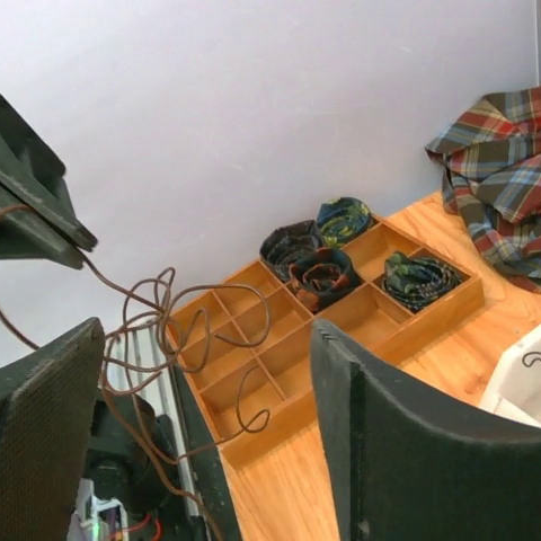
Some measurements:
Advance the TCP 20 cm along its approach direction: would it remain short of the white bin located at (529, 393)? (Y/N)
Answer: N.
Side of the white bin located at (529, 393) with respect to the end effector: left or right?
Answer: Should be right.
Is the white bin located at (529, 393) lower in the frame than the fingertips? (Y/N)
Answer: Y.
